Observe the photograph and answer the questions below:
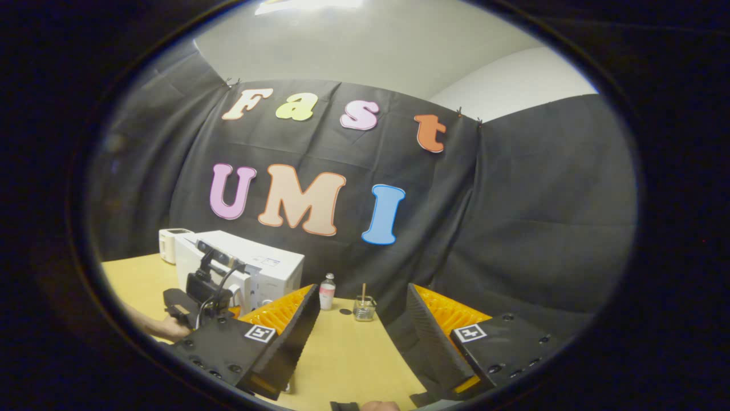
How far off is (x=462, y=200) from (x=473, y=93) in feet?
4.251

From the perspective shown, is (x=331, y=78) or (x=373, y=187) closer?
(x=373, y=187)

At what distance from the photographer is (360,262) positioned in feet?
2.751

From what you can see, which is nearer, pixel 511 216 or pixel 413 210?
pixel 511 216

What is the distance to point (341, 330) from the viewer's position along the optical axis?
1.765 feet

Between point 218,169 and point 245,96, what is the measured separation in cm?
61.4

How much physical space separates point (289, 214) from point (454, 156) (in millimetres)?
919

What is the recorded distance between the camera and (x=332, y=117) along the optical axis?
852 mm

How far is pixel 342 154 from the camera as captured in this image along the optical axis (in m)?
0.839

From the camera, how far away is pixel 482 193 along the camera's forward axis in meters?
0.794

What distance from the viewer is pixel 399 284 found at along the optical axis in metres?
0.861

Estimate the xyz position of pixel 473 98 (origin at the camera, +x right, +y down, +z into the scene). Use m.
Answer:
(0.972, -1.136, 1.142)

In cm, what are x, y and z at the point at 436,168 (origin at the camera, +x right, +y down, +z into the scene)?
(37.3, -24.3, 90.2)

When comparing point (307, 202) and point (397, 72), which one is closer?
point (307, 202)

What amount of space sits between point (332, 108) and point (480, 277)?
3.947 feet

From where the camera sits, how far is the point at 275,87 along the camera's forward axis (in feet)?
2.631

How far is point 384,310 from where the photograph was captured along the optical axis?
0.842m

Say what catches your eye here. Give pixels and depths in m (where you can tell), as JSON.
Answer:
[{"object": "small white appliance", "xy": [171, 242]}, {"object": "stick", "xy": [364, 292]}, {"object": "small bottle", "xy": [327, 291], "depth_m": 0.663}, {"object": "microwave", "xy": [268, 268], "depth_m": 0.455}]
